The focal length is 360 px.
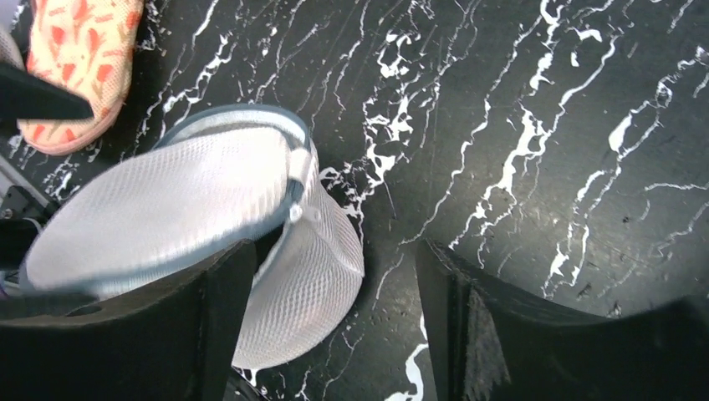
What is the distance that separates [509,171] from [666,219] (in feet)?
0.339

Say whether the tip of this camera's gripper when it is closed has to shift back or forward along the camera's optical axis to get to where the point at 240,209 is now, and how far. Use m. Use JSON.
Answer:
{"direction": "forward", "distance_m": 0.034}

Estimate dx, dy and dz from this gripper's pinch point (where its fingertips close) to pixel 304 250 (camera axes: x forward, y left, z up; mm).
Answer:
(57, 20, -9)

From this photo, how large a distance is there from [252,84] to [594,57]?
0.975 ft

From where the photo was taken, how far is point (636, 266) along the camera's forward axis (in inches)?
9.55

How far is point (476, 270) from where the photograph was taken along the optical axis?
10.7cm

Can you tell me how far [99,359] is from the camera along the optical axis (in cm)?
5.5

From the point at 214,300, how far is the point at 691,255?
0.290 metres

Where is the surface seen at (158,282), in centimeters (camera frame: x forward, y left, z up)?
(9.1, 5.0, -2.0)

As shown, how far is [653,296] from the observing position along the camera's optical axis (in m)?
0.238

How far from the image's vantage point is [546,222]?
26.4 centimetres

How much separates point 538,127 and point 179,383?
278 millimetres

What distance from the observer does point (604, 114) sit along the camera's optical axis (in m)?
0.256

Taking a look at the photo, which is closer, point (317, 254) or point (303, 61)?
point (317, 254)

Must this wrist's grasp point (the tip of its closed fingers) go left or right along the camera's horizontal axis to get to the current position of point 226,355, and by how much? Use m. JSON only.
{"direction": "left", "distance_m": 0.032}

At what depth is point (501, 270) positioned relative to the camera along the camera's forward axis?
0.272m

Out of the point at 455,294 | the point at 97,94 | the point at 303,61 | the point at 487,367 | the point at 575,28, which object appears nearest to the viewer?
the point at 487,367

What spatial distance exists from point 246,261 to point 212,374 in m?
0.042

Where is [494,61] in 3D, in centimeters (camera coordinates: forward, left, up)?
(28.6, -11.1, 11.3)

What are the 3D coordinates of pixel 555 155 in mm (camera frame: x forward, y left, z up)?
(265, -148, 36)

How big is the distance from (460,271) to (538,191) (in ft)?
0.645

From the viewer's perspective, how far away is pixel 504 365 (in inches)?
2.72

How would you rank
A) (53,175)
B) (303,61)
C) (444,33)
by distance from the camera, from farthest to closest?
1. (53,175)
2. (303,61)
3. (444,33)

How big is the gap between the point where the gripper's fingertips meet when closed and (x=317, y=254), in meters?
0.072

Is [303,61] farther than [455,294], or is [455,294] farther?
[303,61]

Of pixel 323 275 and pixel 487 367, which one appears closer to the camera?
pixel 487 367

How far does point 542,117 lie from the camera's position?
0.270 m
